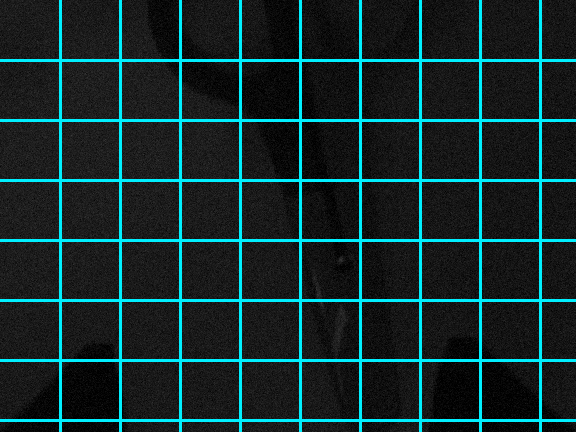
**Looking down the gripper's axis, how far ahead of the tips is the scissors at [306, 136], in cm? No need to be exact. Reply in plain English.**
The scissors at [306, 136] is 6 centimetres ahead.

